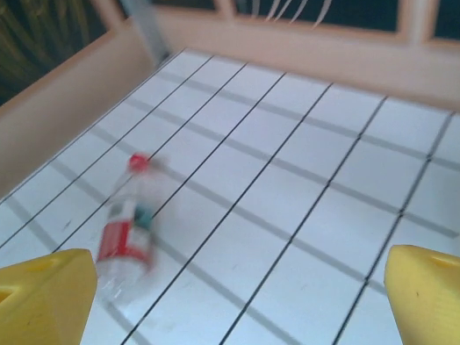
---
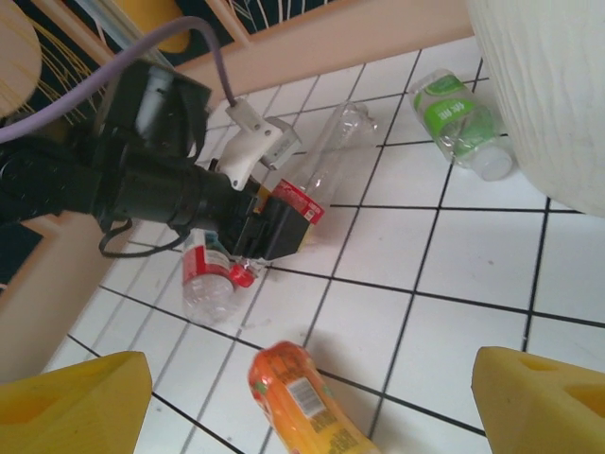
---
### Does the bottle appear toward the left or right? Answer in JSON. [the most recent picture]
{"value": "right"}

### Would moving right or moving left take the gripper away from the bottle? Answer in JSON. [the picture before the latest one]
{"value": "right"}

